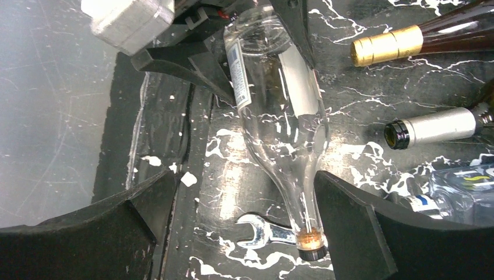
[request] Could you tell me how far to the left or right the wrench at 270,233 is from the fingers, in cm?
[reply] 3.0 centimeters right.
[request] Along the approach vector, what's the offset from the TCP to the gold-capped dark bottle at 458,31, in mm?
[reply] 155 millimeters.
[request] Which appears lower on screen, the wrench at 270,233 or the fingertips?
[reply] The wrench at 270,233.
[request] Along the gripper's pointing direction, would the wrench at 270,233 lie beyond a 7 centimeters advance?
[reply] No.
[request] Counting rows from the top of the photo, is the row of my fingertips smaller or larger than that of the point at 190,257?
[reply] Smaller.
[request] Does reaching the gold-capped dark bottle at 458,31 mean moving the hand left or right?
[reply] Right.
